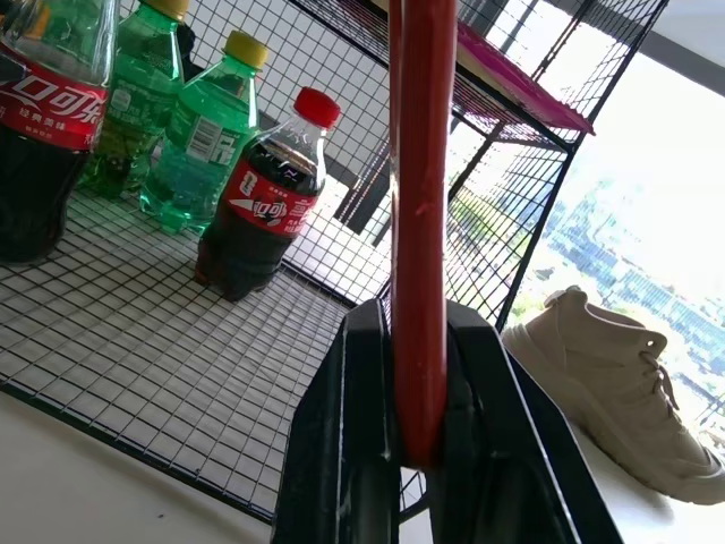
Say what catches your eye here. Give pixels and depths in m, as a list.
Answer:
- red bottle opener (423,203): 0.060 m

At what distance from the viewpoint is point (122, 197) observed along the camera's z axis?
0.35 meters

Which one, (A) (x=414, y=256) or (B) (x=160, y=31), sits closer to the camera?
(A) (x=414, y=256)

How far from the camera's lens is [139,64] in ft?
0.99

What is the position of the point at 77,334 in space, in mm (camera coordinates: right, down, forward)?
(-142, 32, 224)

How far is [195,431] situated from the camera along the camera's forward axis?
21.2 cm

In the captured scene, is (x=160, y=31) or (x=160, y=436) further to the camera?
(x=160, y=31)

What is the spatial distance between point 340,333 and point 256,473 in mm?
165

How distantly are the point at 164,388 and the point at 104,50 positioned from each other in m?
0.17

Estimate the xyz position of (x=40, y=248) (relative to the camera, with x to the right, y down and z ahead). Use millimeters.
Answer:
(-170, -12, 237)

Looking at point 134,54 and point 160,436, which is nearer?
point 160,436

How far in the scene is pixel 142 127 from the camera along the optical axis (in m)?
0.32

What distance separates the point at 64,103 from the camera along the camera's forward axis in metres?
0.21

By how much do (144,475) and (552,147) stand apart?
238 mm

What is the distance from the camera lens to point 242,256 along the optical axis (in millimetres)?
306

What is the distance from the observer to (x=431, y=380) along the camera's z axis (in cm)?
6.1

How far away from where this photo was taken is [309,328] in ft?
1.17

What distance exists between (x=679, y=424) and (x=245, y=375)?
1.416 feet
